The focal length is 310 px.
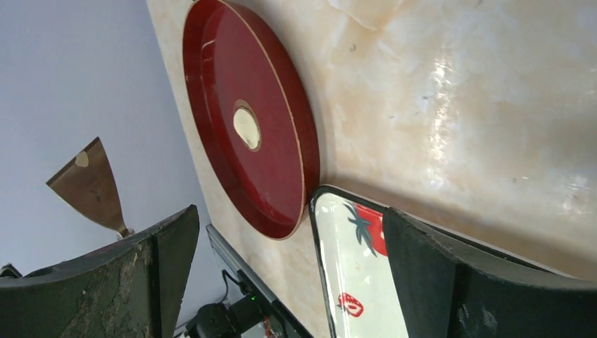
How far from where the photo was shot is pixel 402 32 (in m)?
0.179

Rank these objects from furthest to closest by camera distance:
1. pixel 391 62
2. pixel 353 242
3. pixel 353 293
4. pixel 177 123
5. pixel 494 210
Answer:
pixel 177 123 > pixel 353 293 > pixel 353 242 > pixel 391 62 > pixel 494 210

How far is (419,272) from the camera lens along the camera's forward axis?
0.106 metres

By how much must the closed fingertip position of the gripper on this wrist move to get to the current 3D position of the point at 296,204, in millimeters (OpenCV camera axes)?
(1, 19, 215)

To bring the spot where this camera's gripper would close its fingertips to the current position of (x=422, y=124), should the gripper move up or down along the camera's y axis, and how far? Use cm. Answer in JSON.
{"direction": "up", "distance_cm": 5.0}

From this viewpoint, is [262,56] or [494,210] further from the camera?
[262,56]

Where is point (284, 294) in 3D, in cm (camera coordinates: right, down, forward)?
(-2.5, 21.7, 53.3)

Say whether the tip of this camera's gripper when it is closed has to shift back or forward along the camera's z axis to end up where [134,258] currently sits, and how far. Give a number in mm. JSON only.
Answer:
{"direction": "back", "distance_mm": 61}

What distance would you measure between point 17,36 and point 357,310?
72.6 centimetres

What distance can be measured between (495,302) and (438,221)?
15.0cm

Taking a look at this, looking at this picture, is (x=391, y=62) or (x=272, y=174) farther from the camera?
(x=272, y=174)

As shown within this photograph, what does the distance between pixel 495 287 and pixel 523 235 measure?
12.5 cm

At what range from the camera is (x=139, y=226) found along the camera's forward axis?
2.515 feet

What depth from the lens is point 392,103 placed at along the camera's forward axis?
0.664 ft

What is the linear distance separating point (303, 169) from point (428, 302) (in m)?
0.185

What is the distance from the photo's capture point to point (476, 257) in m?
0.087

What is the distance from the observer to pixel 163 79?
701 mm

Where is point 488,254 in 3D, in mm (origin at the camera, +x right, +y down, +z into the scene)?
(57, 25, 91)

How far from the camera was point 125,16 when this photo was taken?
0.626 metres

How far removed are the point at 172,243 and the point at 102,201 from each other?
24.7cm

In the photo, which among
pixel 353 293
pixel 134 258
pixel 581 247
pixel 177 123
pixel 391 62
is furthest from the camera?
pixel 177 123

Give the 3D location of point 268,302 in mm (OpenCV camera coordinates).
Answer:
(-61, 263, 607)

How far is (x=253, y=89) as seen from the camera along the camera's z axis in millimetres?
349

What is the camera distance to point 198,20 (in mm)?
370

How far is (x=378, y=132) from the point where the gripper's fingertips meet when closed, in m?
0.108

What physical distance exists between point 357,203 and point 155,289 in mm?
174
